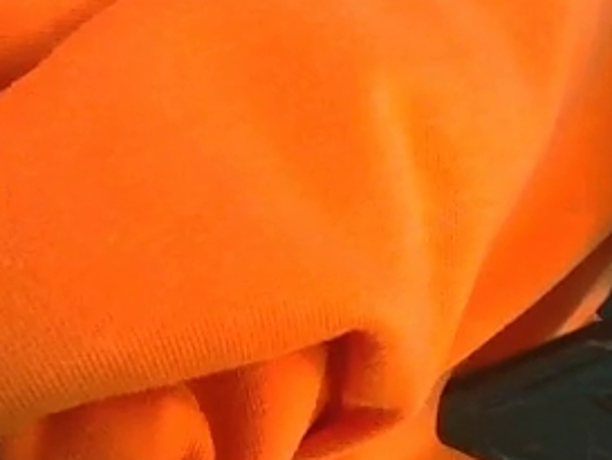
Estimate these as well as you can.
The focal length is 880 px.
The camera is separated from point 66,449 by 0.09 m.
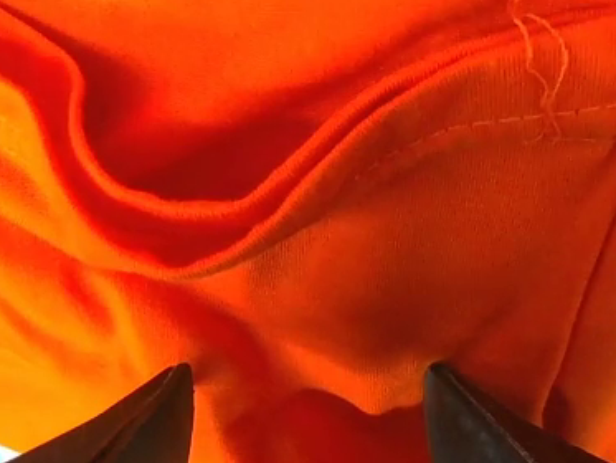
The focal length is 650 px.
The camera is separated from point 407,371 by 0.14 m.
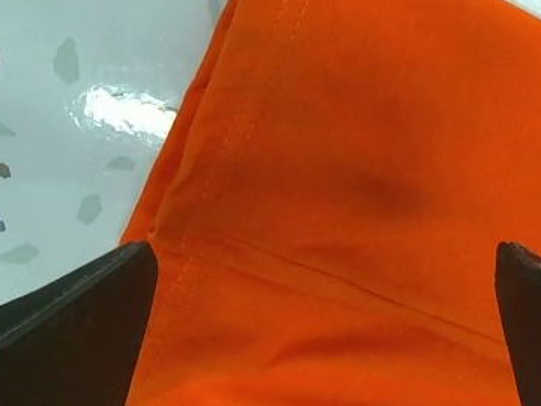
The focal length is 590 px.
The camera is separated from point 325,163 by 0.19 m.
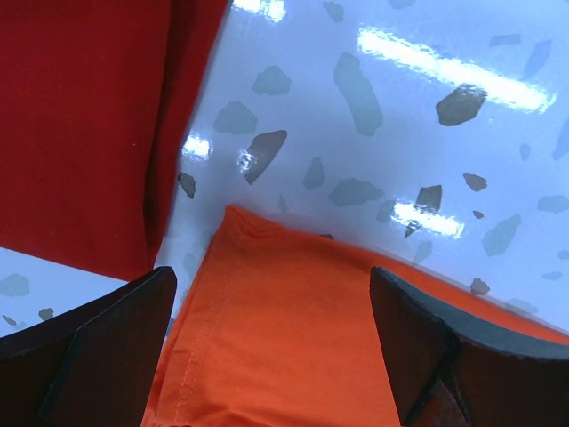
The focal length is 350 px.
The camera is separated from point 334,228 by 0.16 m.
